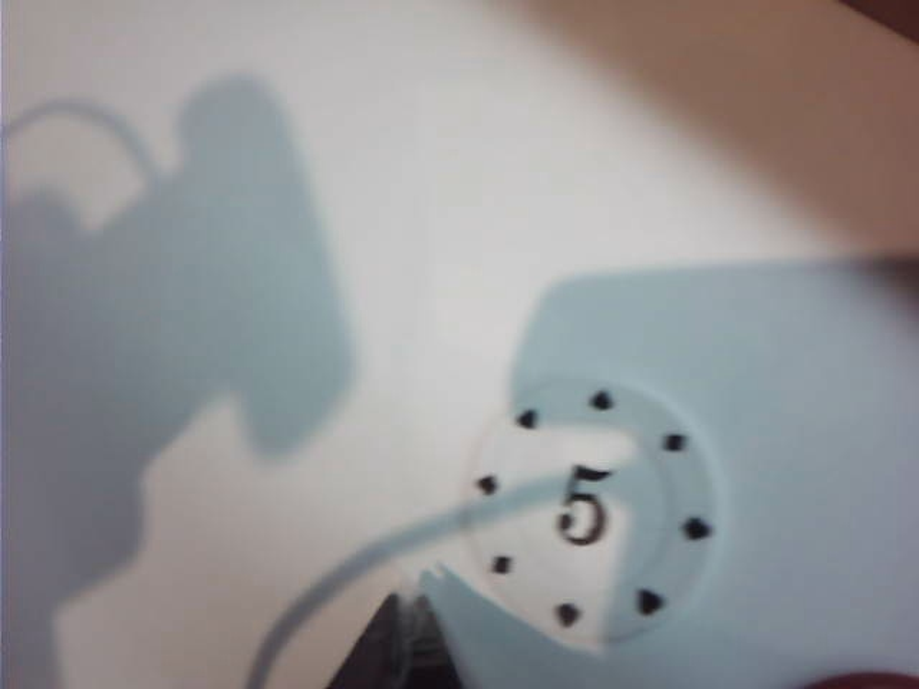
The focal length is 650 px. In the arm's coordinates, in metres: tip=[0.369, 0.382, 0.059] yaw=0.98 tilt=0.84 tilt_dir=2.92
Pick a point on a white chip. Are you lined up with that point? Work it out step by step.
White chip: pixel (592, 503)
Spot straight below the gripper: (450, 583)
Error right in the picture ≈ 0.024 m
Error up in the picture ≈ 0.014 m
Picture right, in the arm's axes = (cos(yaw), sin(yaw)) = (cos(0.98), sin(0.98)) = (0.557, 0.830)
Picture up, in the arm's axes = (-sin(yaw), cos(yaw)) = (-0.830, 0.557)
Move = error right · picture right + error up · picture up = 0.024 · (0.557, 0.830) + 0.014 · (-0.830, 0.557) = (0.002, 0.028) m
Goal = tip + move = (0.369, 0.382) + (0.002, 0.028) = (0.371, 0.410) m
Distance to move = √(0.002² + 0.028²) = 0.028 m
Lined up (within 0.02 m)? 0.028 ≥ 0.02, so no
